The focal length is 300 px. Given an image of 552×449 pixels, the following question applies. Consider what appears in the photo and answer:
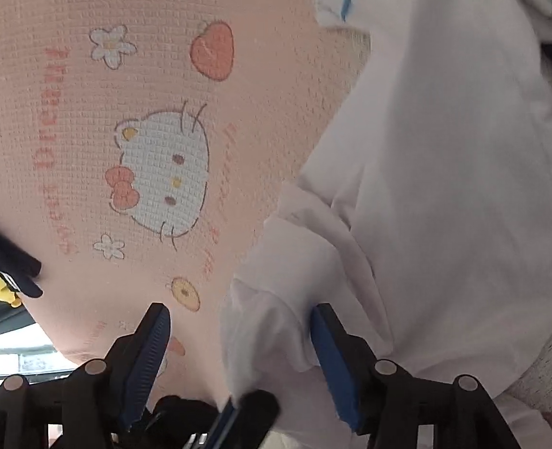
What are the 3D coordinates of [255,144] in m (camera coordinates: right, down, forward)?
(-0.014, -0.057, 0.207)

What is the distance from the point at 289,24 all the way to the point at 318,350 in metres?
0.171

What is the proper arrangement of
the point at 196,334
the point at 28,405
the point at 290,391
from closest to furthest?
the point at 28,405
the point at 290,391
the point at 196,334

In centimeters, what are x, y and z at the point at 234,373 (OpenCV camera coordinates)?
(-1.4, 5.4, 9.8)

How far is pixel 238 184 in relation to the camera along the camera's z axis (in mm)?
239

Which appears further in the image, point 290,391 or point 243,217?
point 243,217

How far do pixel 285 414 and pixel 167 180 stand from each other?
29.6 cm

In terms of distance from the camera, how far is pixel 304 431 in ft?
0.352

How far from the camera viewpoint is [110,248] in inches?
15.13

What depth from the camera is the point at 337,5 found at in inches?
4.48

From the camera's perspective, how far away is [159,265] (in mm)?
394

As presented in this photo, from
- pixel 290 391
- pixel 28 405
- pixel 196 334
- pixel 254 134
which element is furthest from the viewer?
pixel 196 334

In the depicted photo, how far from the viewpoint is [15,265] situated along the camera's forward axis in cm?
36.0

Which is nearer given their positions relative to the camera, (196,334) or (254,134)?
(254,134)

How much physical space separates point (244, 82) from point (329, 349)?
0.193 metres

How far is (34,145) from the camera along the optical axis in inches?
10.84

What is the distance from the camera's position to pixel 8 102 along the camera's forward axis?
0.230m

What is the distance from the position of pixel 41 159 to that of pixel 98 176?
0.289 ft

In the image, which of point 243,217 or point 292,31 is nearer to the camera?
point 292,31

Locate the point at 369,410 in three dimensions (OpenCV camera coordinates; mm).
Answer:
(26, 49, 65)

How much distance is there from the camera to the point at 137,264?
1.312 ft

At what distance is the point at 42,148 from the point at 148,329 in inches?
13.47

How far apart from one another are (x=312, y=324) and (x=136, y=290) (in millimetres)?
403
